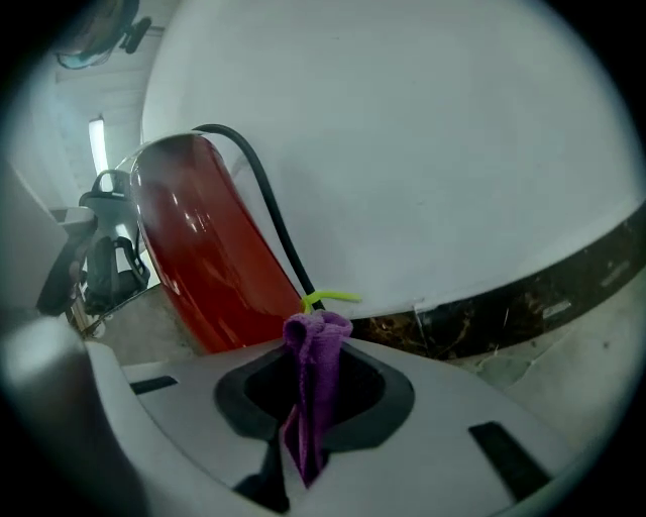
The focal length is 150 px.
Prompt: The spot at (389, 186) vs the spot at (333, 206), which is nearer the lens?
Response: The spot at (389, 186)

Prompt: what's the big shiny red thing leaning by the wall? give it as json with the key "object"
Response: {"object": "fire extinguisher"}

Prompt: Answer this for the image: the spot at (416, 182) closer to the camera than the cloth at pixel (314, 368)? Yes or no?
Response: No

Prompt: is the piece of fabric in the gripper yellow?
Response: no, it's purple

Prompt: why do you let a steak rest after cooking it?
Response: so it keeps its juices

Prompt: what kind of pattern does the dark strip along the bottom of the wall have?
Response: it has a marbled look, with lighter brownish veins and patches running through the dark surface.

